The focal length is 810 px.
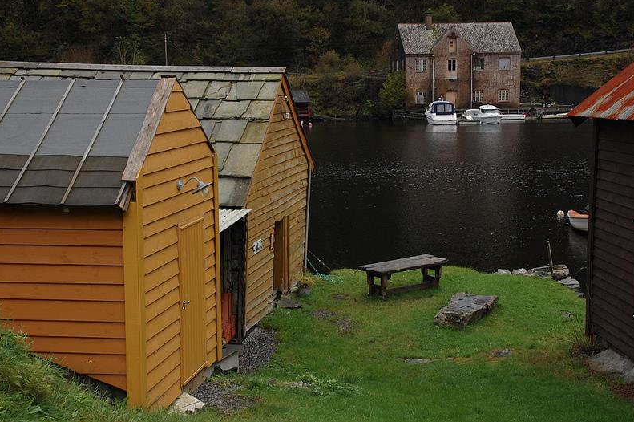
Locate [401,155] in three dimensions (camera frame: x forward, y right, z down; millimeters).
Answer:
(58772, 6133, -4021)

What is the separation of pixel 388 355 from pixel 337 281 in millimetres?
8000

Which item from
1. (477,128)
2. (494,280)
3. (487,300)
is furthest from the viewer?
(477,128)

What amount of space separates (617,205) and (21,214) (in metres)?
9.08

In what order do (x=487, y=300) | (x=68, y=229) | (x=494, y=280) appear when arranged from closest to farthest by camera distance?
(x=68, y=229), (x=487, y=300), (x=494, y=280)

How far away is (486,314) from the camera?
725 inches

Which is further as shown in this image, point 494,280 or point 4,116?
point 494,280

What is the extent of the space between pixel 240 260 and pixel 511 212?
2509 cm

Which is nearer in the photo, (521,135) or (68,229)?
(68,229)

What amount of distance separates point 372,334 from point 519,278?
8888mm

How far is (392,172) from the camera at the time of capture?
50618 millimetres

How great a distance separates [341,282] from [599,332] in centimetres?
1009

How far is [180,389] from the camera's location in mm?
10167

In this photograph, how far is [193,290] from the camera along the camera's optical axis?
34.3ft

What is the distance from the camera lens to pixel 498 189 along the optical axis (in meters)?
44.0

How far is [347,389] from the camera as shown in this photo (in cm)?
1201

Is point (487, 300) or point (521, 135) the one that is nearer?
point (487, 300)

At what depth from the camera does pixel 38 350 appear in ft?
29.1

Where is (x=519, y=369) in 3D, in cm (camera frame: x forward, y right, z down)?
(1357, 338, 264)

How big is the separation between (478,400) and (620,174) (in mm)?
4318

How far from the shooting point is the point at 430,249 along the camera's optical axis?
1239 inches

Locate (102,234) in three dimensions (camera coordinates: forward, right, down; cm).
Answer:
(862, -227, 25)

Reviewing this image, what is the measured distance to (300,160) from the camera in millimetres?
20266
